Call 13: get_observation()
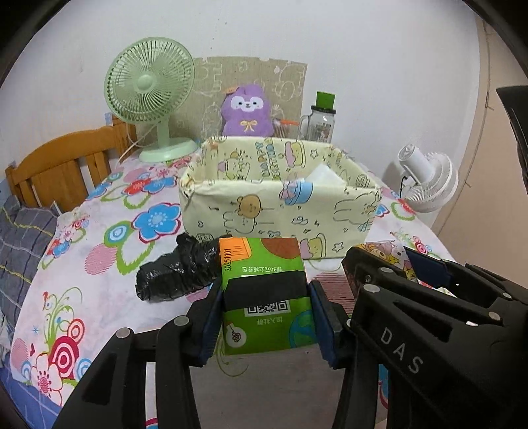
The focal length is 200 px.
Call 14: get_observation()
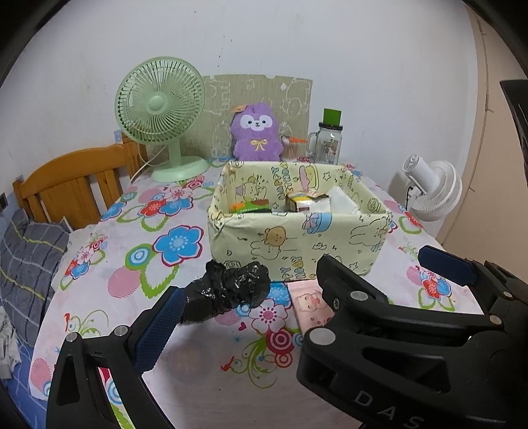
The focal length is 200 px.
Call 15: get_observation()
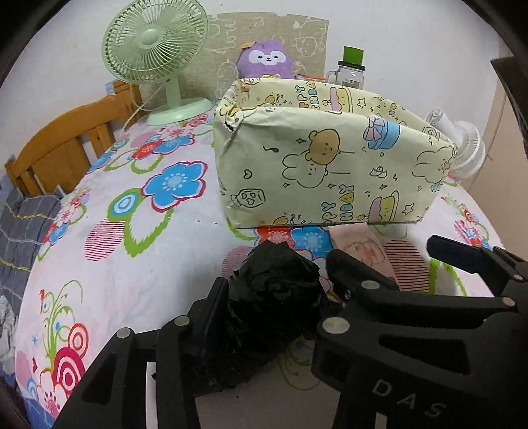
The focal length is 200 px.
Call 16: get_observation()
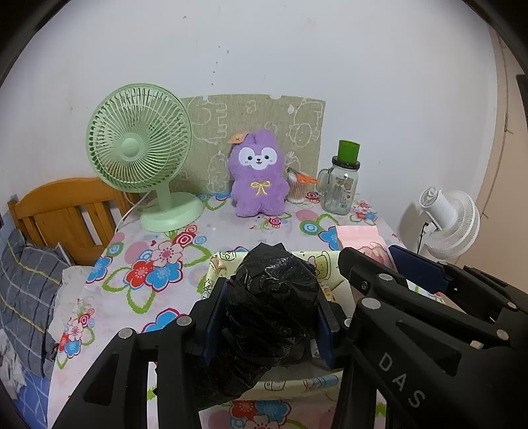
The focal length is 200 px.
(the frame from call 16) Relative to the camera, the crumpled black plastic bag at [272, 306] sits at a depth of 8.2 centimetres.
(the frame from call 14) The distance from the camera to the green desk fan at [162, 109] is 33.7 centimetres.
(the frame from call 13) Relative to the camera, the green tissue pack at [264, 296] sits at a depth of 10.2 centimetres.
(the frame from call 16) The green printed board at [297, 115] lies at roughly 48.7 centimetres from the camera.
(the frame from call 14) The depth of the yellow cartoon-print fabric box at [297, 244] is 19.9 centimetres.
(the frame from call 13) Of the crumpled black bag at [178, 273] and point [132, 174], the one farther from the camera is point [132, 174].
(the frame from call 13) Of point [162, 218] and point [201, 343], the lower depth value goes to point [201, 343].
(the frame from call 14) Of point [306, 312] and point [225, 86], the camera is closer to point [306, 312].
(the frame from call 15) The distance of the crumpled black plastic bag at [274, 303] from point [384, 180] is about 12.0 centimetres.
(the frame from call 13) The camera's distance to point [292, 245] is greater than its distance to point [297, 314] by 2.9 centimetres.
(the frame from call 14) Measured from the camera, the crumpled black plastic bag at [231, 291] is 18.4 centimetres away.
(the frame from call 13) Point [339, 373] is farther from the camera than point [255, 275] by 2.5 centimetres.
